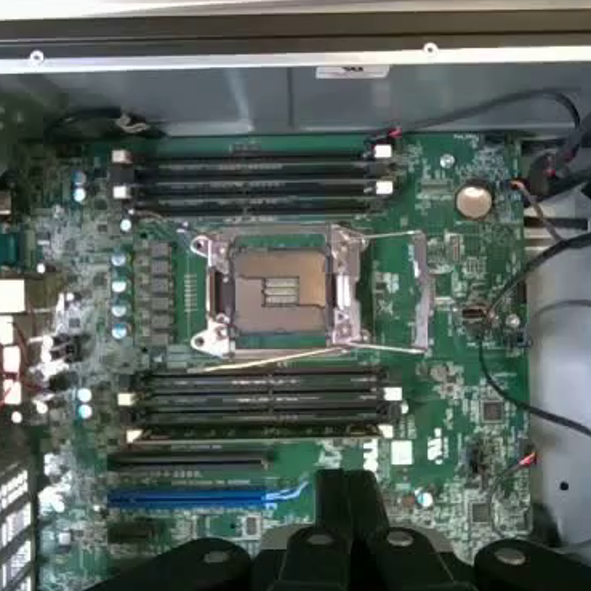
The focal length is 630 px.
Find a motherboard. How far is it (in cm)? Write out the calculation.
Position in the image: (255, 314)
Opposite edges: (21, 374), (524, 336)
Size in the image = √((524 − 21)² + (374 − 336)²) = 504 px
Real size ≈ 29.0 cm
Depth = focal length × real size / size in the image = 630 × 29.0 / 504 = 36.2 cm
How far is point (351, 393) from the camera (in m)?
0.36
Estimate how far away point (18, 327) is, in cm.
34.9
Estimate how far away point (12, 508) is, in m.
0.33
